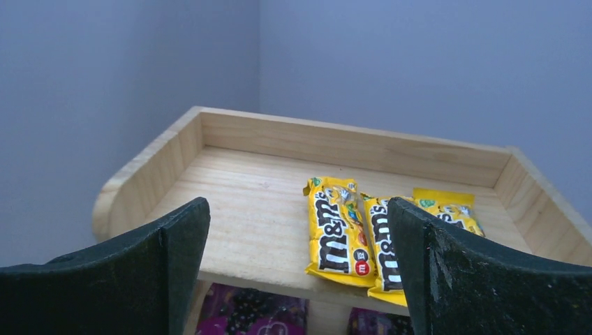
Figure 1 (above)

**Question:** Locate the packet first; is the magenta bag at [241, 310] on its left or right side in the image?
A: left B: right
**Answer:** A: left

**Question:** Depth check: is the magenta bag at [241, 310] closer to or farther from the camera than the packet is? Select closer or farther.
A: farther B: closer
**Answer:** A: farther

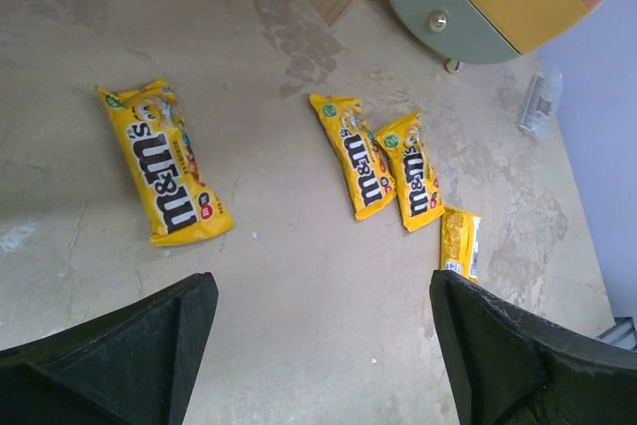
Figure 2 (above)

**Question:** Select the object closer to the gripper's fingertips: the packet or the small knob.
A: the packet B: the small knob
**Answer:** A: the packet

